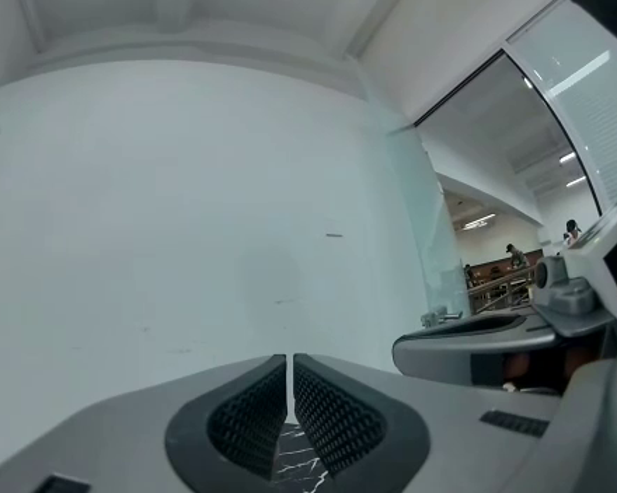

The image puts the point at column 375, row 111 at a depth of 1362 mm.
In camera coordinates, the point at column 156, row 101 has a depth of 742 mm.
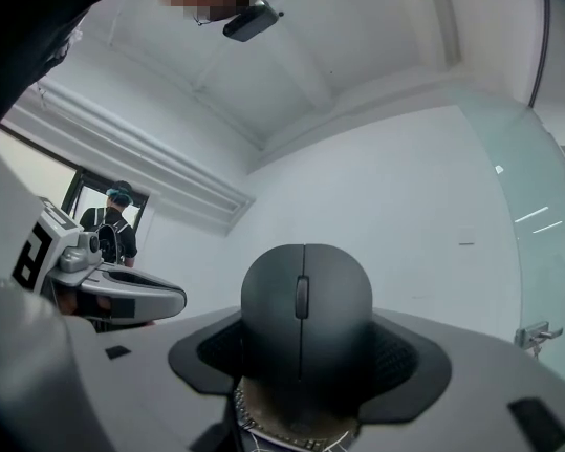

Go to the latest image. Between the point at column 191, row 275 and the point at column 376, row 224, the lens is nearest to the point at column 376, row 224.
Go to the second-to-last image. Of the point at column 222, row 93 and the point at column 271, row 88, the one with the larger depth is the point at column 271, row 88.
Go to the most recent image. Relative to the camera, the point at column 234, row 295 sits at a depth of 1561 mm.
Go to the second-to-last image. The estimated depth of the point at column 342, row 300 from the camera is 883 mm.
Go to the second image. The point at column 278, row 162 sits 1773 mm from the camera.
